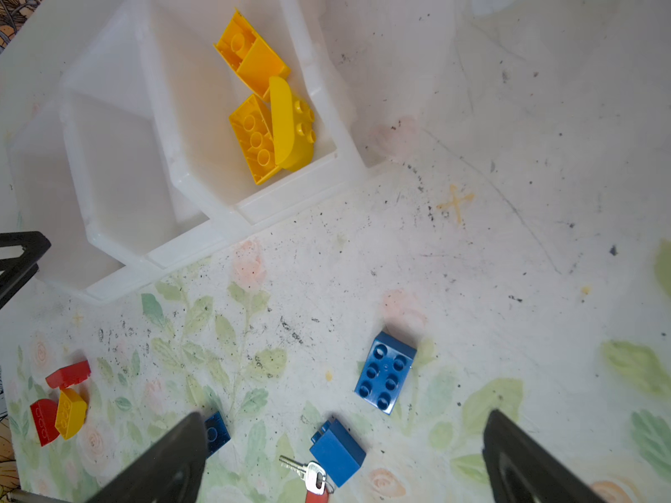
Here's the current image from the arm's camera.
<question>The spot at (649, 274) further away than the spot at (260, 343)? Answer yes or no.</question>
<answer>No</answer>
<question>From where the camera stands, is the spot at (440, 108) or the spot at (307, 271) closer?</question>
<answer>spot at (440, 108)</answer>
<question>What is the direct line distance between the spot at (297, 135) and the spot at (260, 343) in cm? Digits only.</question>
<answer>18.7</answer>
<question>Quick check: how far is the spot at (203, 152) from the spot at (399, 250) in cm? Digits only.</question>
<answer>16.5</answer>
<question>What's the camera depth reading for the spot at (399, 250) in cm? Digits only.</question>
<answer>22.1</answer>
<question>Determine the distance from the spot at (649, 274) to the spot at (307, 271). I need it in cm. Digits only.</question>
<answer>23.3</answer>
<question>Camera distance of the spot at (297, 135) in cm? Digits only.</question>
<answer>22.1</answer>
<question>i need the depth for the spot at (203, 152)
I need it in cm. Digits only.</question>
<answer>21.7</answer>
